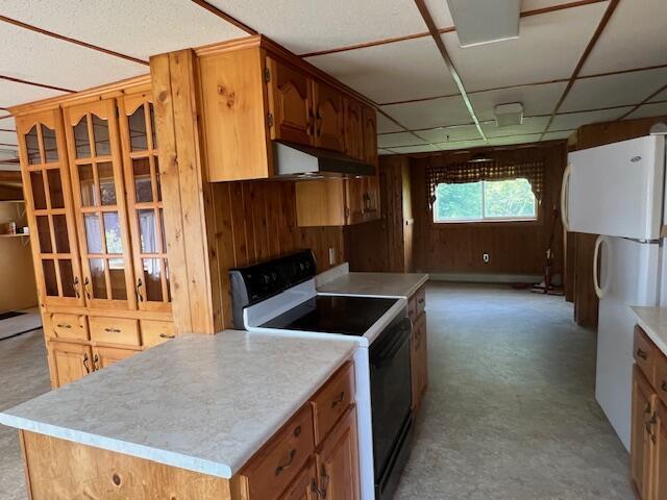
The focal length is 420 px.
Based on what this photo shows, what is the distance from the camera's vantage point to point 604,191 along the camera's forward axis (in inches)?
93.0

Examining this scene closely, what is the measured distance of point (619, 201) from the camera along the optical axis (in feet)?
7.29

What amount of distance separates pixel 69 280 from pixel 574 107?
3896mm

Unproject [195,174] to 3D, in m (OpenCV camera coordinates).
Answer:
(-0.60, -0.33, 1.83)

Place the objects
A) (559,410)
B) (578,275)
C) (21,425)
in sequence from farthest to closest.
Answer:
(578,275) > (559,410) > (21,425)

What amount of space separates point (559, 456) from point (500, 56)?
7.09 ft

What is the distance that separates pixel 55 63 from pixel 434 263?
632cm

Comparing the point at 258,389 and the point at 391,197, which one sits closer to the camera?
the point at 258,389

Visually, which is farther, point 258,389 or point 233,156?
point 233,156

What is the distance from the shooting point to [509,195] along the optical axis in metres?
6.84

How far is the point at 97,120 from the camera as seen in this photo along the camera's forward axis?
2.32 m

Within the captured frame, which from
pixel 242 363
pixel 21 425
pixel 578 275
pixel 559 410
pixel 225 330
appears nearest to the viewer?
pixel 21 425

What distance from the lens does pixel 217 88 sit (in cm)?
178

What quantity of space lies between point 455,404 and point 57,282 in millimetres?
2747

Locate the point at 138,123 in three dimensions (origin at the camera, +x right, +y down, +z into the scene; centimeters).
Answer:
(-103, -67, 223)

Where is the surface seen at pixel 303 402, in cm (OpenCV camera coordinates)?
(-9, 48, 131)

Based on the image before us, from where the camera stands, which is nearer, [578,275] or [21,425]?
[21,425]

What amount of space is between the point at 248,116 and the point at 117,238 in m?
1.20

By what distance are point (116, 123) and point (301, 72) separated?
106cm

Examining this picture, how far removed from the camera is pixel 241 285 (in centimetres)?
197

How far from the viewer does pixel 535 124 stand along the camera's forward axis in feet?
13.5

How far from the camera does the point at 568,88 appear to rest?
2.73 meters

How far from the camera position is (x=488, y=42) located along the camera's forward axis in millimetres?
1700
